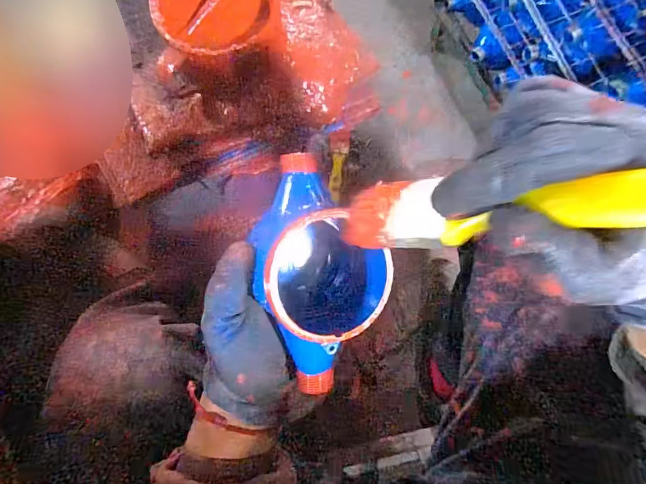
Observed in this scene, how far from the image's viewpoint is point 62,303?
0.764m

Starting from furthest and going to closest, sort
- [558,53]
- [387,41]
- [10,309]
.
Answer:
[387,41]
[10,309]
[558,53]

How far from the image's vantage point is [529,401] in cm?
40.9

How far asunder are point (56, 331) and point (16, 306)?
8.4 cm

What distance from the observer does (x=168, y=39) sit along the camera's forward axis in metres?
0.436

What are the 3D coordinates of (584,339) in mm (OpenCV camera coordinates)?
(219, 81, 377)

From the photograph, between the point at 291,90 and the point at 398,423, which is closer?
the point at 398,423

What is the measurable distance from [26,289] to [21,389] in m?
0.162

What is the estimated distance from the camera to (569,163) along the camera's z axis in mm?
168

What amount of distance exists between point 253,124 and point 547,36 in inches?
17.30

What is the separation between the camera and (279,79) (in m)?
0.495

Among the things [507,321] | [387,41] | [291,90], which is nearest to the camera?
[507,321]

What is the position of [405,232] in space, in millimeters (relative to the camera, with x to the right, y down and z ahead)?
(43, -6, 231)

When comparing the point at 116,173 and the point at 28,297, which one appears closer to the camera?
the point at 116,173

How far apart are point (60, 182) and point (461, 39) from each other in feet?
2.462

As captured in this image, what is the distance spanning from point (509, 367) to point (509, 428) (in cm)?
5.7

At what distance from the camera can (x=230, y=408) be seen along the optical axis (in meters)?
0.292

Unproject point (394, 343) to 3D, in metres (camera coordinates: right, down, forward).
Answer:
(0.072, 0.102, 0.448)

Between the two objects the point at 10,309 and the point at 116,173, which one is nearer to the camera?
the point at 116,173

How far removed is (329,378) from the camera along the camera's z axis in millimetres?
306

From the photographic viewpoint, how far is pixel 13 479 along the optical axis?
67.7 centimetres

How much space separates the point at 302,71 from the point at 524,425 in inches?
17.27

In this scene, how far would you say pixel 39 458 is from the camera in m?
0.699
